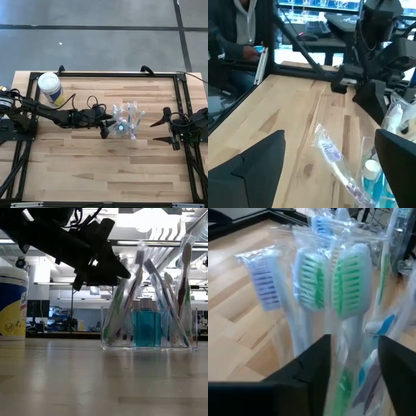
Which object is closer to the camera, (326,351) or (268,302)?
(326,351)

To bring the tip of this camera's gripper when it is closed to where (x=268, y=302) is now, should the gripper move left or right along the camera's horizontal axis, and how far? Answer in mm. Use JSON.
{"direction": "left", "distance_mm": 49}

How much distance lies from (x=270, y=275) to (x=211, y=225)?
0.403 m

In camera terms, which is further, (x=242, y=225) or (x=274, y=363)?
(x=242, y=225)

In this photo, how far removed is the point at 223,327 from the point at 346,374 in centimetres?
21.1

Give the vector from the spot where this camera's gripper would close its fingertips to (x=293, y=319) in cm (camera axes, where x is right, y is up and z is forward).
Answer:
(-3.6, 1.5, 0.6)

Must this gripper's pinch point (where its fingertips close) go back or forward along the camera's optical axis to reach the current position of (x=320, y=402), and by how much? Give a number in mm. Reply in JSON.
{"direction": "back", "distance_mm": 30}

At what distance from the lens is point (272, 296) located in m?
0.105

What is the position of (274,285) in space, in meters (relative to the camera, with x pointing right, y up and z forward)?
(-0.019, 0.014, 0.102)

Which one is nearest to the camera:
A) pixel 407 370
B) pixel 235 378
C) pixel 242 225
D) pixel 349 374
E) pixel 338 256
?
pixel 407 370

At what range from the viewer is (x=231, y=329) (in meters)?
0.270

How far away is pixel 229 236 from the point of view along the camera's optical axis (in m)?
0.440

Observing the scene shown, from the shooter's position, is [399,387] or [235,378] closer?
[399,387]

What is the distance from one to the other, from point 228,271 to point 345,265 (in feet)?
1.048

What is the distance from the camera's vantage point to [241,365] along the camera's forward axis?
9.29 inches

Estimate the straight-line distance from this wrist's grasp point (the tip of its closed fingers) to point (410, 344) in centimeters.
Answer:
23.6

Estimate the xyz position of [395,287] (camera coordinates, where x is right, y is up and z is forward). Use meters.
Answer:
(0.193, 0.058, 0.409)

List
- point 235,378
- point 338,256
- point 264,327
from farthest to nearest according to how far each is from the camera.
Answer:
point 264,327
point 235,378
point 338,256

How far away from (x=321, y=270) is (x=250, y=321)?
8.64 inches

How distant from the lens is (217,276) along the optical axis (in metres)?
0.340

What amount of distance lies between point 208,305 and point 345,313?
26.1 centimetres

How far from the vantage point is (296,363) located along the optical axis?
71 mm

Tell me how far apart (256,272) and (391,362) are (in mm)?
79

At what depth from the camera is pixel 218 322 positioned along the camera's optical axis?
0.275 m

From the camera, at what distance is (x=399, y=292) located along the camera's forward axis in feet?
1.298

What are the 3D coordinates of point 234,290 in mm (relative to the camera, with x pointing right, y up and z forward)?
(-124, 35, 324)

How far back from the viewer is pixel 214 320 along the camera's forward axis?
276 mm
